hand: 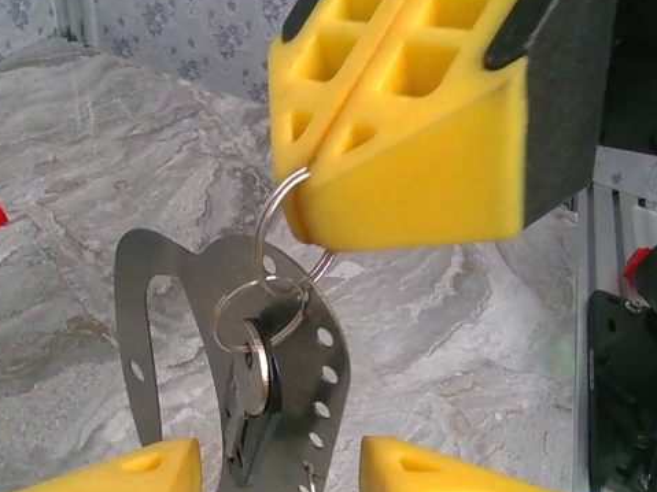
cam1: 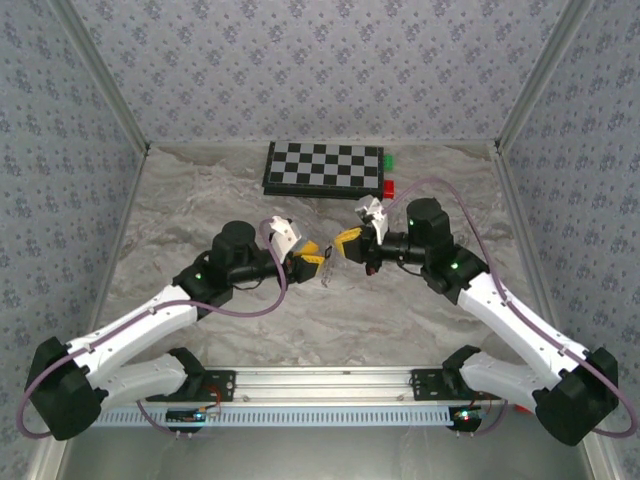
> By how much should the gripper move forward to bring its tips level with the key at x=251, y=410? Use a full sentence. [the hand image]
The gripper's remaining advance to be level with the key at x=251, y=410 is 0.018 m.
